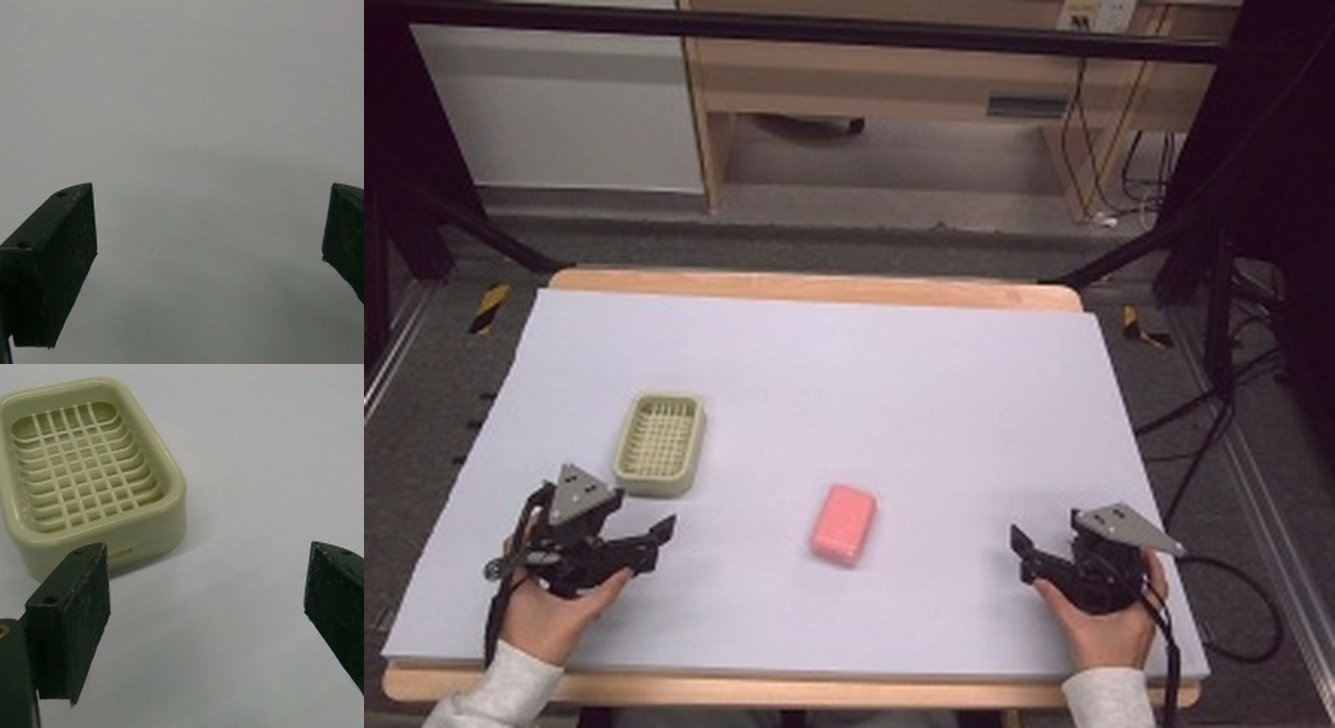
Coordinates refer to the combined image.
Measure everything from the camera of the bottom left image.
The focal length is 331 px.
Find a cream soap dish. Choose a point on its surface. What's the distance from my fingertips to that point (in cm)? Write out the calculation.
Where the fingertips would meet: at (201, 567), depth ≈ 11.4 cm
Cream soap dish: at (85, 478), depth ≈ 18.3 cm
Forward = object depth - fingertip depth = 18.3 - 11.4 = 6.9 cm
Right of the fingertips ≈ -5.8 cm
Down from the fingertips ≈ -4.5 cm
Distance = √(forward² + right² + down²) = √(6.9² + (-5.8)² + (-4.5)²) = 10.1 cm
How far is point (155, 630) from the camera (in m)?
0.15
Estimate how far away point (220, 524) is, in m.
0.19
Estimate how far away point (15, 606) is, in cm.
15.5
